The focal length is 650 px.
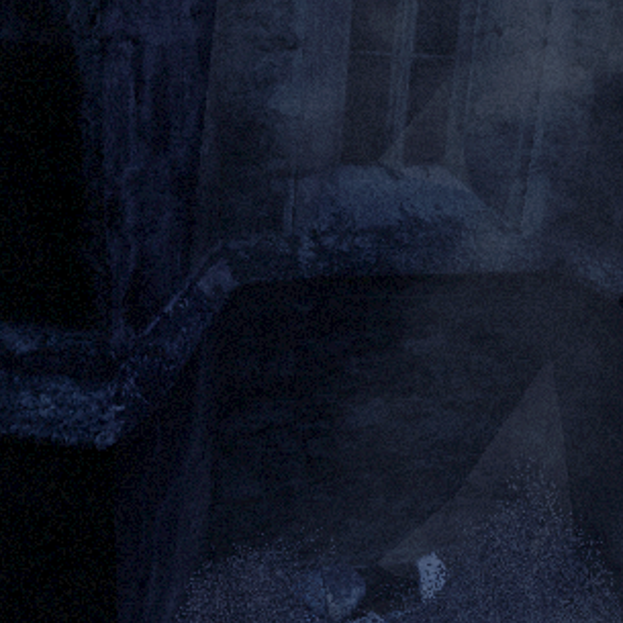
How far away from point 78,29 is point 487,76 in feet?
8.25

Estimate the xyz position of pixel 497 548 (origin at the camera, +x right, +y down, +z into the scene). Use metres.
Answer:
(1.17, 1.42, 4.30)

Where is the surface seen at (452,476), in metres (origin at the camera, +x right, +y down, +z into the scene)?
(0.90, 1.00, 4.30)

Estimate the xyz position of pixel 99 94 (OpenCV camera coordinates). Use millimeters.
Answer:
(-670, -695, 2053)

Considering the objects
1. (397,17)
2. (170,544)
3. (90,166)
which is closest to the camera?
(90,166)

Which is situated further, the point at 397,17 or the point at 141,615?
the point at 397,17

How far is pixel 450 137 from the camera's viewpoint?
3983 millimetres

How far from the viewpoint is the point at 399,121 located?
155 inches

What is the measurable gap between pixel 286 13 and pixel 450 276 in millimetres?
1728

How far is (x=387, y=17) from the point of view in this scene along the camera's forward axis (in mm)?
3614

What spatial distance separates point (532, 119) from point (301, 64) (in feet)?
4.53

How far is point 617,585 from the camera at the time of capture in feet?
13.6

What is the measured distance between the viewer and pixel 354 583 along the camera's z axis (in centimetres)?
438

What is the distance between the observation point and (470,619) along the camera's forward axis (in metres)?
4.29

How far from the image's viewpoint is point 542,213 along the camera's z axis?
12.5 feet

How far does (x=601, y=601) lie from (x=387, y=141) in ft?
9.87

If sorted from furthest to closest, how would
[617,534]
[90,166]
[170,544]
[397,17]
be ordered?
[617,534] > [397,17] > [170,544] > [90,166]

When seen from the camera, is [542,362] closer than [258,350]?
No

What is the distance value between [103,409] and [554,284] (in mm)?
2744

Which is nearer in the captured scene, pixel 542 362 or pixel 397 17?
pixel 397 17

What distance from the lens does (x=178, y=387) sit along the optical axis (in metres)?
3.01

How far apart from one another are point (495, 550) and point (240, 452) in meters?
1.86

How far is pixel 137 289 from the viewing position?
2637 millimetres
